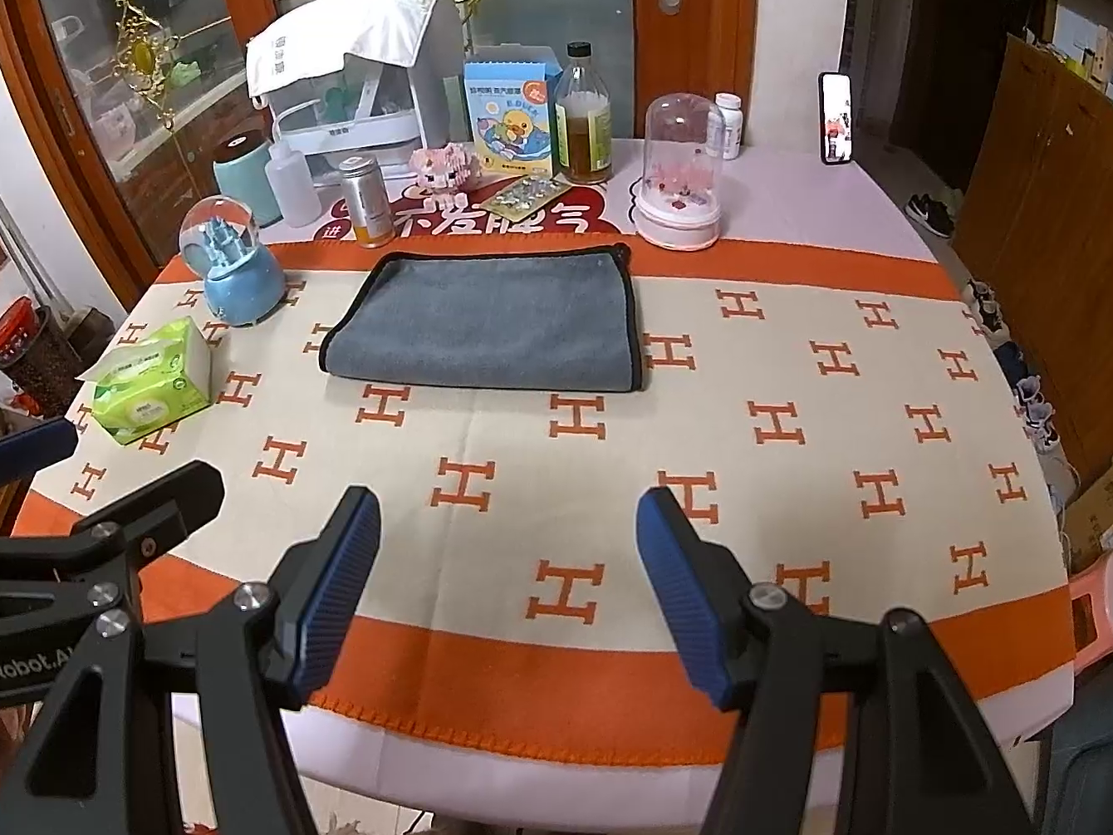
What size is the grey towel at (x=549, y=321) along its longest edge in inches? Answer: 11.6 inches
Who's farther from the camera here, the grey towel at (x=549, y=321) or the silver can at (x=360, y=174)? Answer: The silver can
